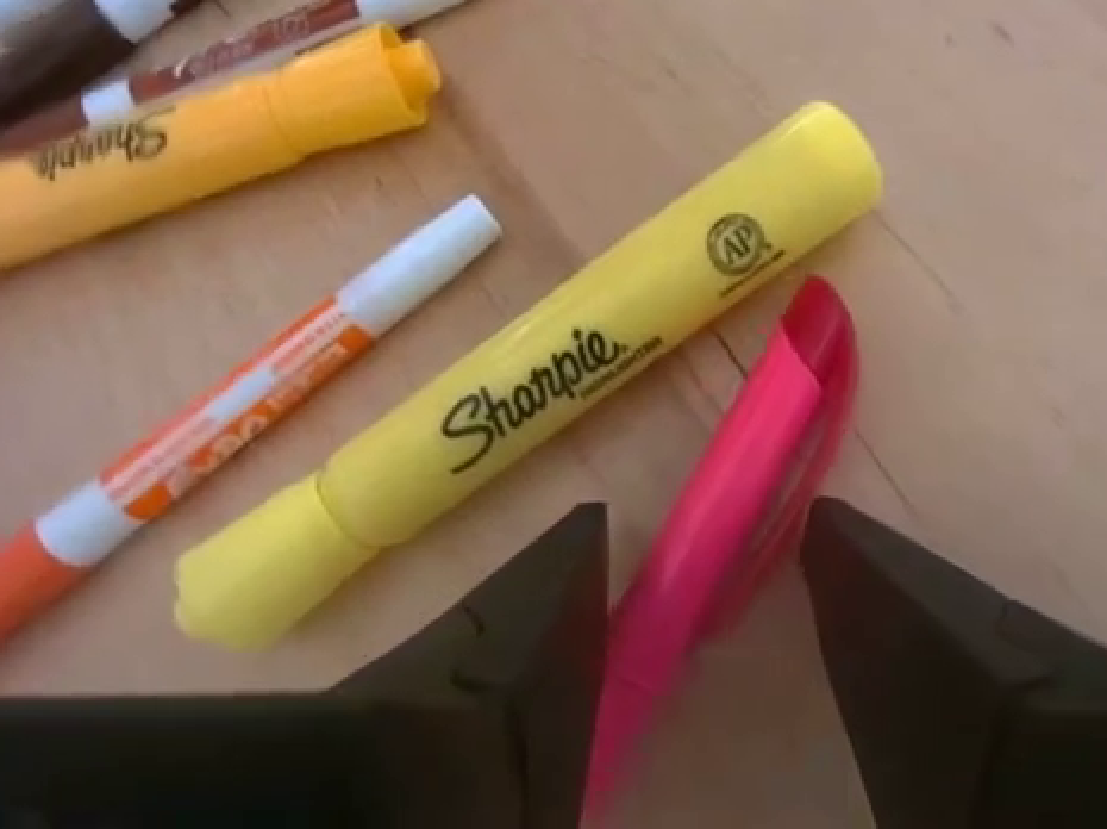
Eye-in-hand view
**Drawing a vertical divider line midway between the yellow marker located at (560,365) and the pink marker located at (736,482), which side of it is the pink marker located at (736,482) on, left or right?**
Right

**The pink marker located at (736,482) would end up on which side, left or right, if the picture were turned through 180°?**
Left

